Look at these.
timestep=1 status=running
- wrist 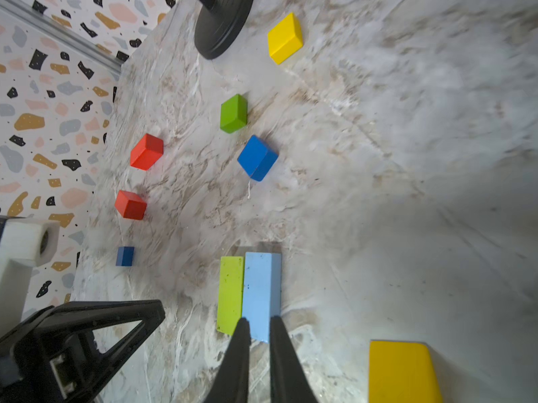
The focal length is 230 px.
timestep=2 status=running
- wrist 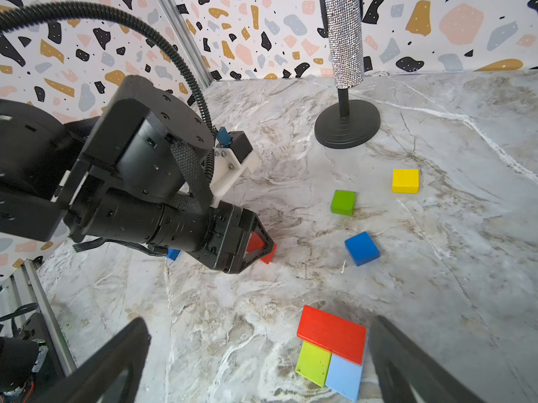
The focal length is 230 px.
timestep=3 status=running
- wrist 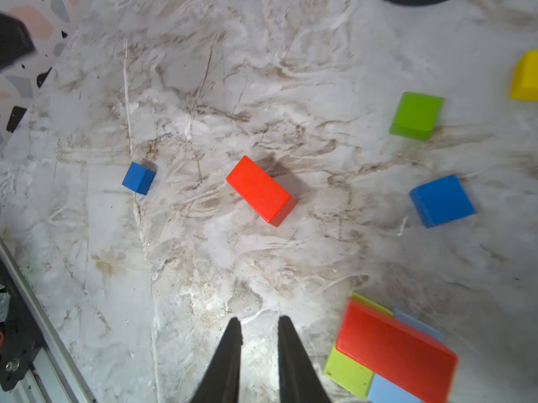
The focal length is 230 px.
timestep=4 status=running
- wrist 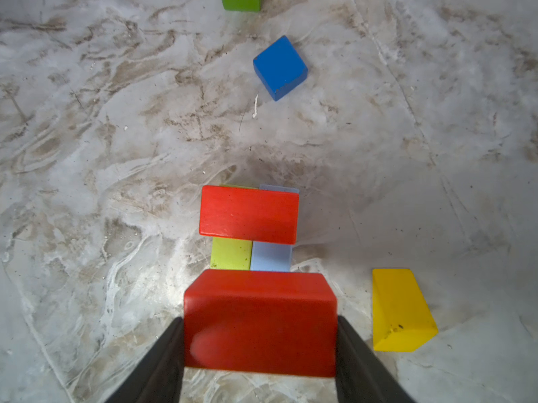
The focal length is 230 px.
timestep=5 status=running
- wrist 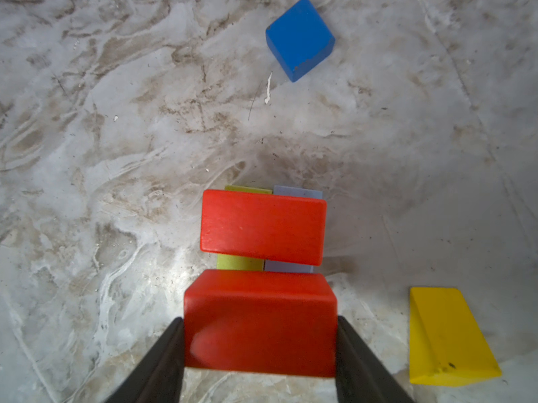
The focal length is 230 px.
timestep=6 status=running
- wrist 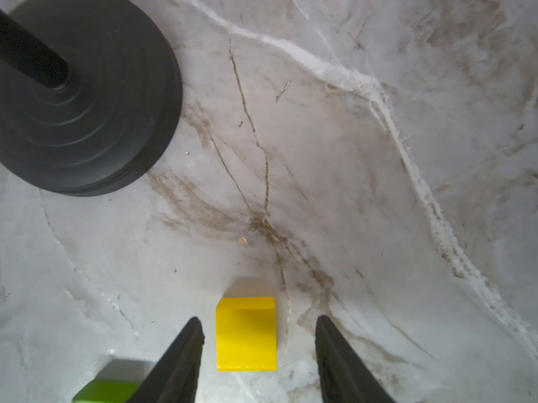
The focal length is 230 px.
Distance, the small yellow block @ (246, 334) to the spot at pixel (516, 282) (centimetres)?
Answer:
15.0 cm.
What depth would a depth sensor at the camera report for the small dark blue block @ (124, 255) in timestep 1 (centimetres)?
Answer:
36.7 cm.
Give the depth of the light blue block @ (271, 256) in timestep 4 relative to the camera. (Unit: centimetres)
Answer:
16.5 cm.
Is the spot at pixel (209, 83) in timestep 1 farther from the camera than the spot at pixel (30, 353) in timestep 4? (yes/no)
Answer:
Yes.
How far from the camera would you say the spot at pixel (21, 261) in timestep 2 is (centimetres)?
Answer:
54.7 cm.
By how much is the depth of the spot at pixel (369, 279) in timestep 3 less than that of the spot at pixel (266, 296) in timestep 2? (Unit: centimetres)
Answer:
11.5 cm.
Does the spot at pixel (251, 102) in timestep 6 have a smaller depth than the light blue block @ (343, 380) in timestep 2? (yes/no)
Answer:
Yes.
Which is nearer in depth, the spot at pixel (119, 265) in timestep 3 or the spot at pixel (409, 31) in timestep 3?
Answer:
The spot at pixel (409, 31) in timestep 3.
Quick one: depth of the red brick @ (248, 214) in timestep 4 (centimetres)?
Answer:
13.6 cm.
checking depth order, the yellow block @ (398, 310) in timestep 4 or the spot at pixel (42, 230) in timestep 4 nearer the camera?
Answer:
The yellow block @ (398, 310) in timestep 4.
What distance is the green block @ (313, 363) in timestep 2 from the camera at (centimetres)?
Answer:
23.5 cm.
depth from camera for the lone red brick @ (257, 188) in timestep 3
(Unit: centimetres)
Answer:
20.1 cm.
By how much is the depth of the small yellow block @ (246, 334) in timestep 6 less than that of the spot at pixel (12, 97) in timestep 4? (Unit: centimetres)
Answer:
7.8 cm.
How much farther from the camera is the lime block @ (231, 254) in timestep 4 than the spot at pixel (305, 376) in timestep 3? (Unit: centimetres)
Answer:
10.2 cm.
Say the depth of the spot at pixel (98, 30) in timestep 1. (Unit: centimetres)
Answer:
60.0 cm.
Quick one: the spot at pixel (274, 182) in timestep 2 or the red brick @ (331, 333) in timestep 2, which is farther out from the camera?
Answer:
The spot at pixel (274, 182) in timestep 2.
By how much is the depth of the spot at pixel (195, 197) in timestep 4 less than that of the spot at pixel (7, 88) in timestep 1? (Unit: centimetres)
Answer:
35.7 cm.
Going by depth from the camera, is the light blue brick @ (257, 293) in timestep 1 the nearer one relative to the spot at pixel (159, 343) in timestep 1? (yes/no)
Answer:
Yes.
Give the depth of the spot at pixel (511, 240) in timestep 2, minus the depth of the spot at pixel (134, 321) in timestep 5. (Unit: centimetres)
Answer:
9.0 cm.
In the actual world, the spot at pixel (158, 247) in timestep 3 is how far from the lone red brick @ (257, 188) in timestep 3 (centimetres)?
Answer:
14.2 cm.
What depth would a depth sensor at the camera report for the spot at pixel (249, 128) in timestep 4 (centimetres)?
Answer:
18.1 cm.
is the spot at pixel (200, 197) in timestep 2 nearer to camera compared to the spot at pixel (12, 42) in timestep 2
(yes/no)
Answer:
Yes.
